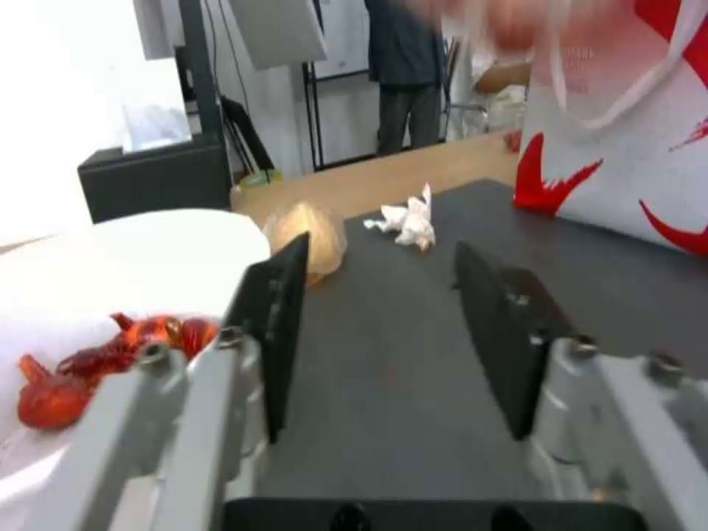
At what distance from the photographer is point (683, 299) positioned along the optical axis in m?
0.30

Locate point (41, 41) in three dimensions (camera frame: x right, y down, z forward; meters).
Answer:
(-0.476, -0.259, 0.545)

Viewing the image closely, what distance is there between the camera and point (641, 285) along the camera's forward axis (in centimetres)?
32.7

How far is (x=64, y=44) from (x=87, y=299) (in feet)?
1.51

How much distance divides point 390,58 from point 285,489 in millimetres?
1878

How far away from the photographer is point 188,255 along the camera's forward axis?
0.29 m

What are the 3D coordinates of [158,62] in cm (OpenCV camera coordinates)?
(-29.9, -23.6, 54.6)

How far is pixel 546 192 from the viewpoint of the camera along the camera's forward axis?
452 mm

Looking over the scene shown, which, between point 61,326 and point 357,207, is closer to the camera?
point 61,326

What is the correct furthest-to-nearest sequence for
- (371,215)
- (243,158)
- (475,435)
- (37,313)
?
(243,158) → (371,215) → (37,313) → (475,435)

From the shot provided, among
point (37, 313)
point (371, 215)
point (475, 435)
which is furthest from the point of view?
point (371, 215)

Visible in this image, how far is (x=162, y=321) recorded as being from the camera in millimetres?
279

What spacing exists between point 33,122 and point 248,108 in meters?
2.32

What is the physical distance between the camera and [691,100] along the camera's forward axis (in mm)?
299

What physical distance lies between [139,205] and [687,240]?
676 millimetres

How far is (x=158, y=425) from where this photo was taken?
0.244ft

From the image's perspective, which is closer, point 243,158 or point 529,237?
point 529,237

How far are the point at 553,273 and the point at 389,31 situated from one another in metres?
1.70

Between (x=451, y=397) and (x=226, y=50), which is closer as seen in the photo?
(x=451, y=397)

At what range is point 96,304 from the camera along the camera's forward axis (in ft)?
0.94

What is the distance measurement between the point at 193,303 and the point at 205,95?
0.59 meters

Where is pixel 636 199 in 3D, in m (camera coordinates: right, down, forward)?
(0.286, -0.051, 0.359)

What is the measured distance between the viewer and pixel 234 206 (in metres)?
0.63
